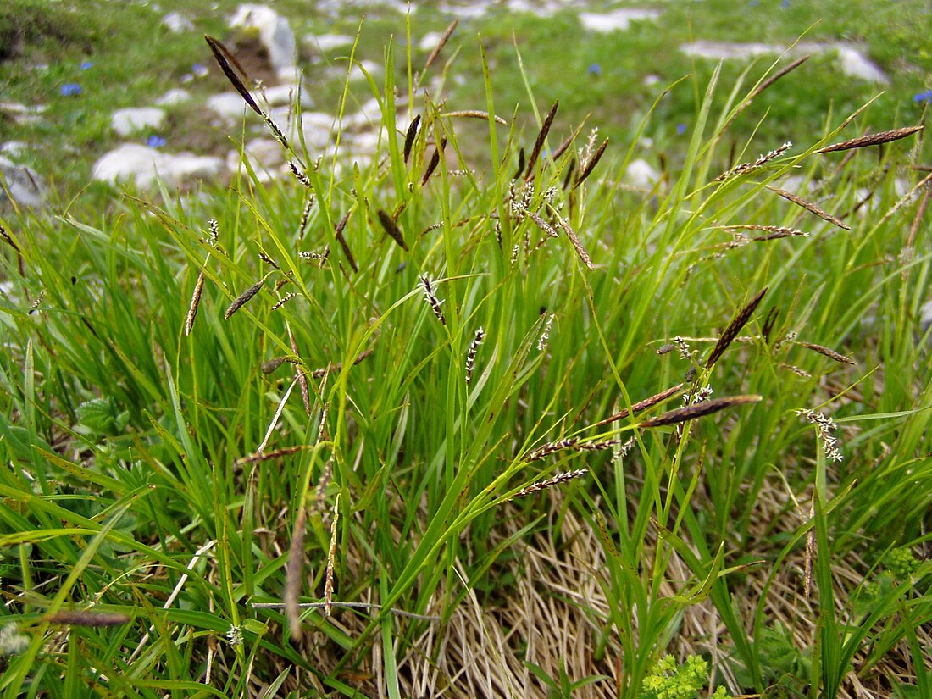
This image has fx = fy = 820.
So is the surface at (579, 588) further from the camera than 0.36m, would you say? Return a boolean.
true
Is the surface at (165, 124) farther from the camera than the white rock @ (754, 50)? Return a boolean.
false
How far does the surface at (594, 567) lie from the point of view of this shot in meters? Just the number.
0.70
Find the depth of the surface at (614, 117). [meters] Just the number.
1.72
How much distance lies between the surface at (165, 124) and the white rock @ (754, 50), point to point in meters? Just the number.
1.33
